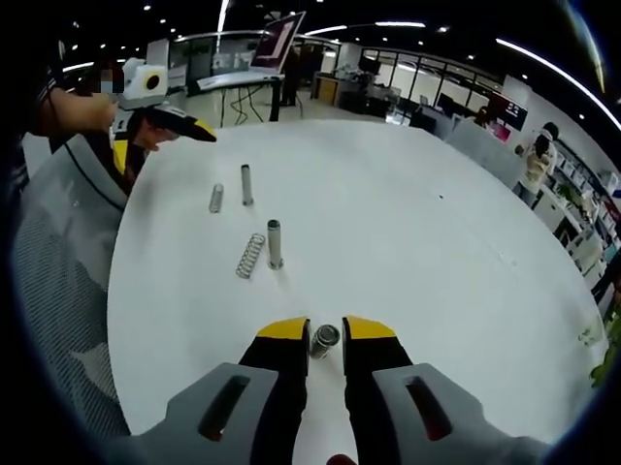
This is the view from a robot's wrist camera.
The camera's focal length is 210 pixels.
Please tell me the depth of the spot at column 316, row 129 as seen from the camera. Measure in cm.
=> 57.0
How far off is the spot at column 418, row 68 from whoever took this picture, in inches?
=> 147.4
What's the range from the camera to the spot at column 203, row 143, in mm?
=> 432
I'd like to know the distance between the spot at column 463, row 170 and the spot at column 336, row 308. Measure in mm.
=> 704
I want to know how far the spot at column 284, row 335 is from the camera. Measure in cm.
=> 8.5
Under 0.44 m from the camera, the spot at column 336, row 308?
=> yes
